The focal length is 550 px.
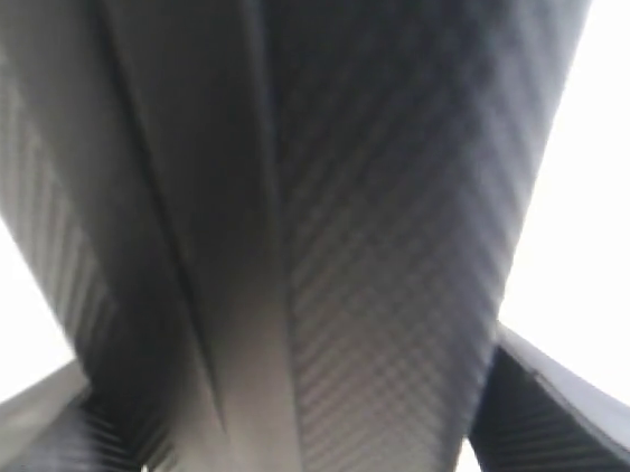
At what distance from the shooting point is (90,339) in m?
0.080

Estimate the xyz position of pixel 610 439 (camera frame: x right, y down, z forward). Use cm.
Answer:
(3.8, 2.6, 7.3)

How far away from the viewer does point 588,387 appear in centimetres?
9.0

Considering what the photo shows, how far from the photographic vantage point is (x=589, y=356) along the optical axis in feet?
1.312

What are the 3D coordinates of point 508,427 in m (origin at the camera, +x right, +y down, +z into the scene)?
(0.033, 0.033, 0.097)

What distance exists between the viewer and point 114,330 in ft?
0.251

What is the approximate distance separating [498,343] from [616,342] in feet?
1.266

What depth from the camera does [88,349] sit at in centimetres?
8.1

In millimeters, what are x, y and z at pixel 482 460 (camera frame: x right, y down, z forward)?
(32, 43, 108)

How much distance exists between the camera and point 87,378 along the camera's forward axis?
85mm

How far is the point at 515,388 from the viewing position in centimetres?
9.5

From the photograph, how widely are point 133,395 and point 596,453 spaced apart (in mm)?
65

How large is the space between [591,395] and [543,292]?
1.083 ft

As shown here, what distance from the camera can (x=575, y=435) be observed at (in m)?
0.076

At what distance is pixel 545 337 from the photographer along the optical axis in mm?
377

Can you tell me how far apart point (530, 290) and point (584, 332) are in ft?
0.195
